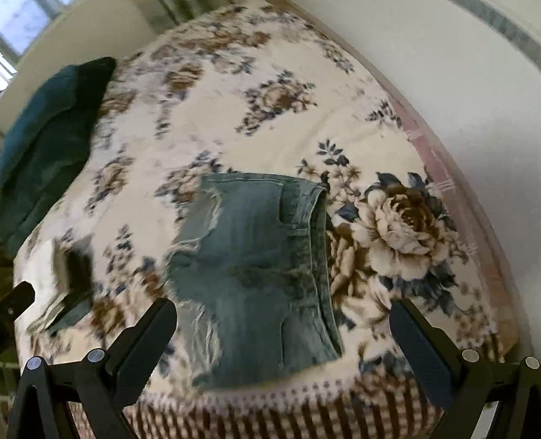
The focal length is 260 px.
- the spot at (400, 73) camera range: 20.7 inches
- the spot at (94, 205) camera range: 25.5 inches
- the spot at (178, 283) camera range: 18.2 inches
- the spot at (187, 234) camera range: 19.7 inches
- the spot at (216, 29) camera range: 34.2 inches
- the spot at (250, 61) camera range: 27.5 inches
